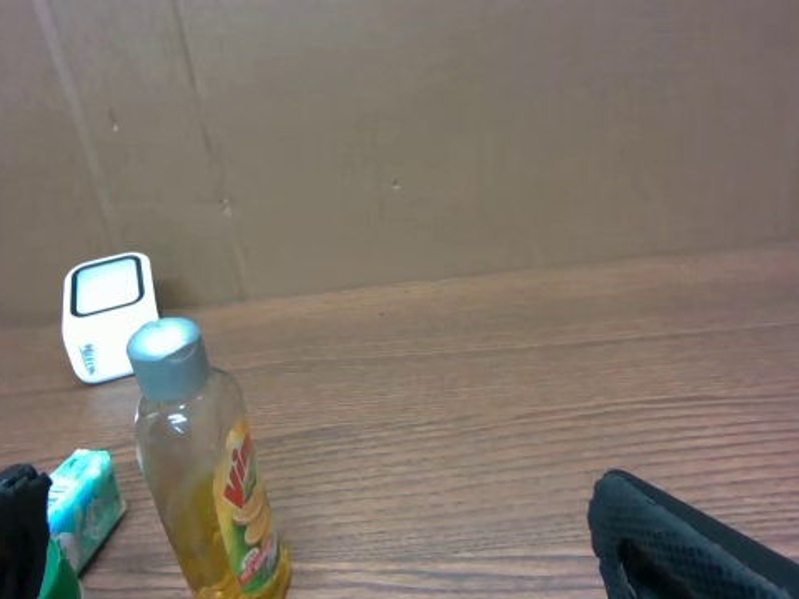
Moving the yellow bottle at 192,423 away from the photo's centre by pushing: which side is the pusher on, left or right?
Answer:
Right
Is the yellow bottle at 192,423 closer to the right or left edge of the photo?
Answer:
Left
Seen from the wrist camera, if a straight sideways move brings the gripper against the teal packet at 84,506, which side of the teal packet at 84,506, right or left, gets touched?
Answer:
Right
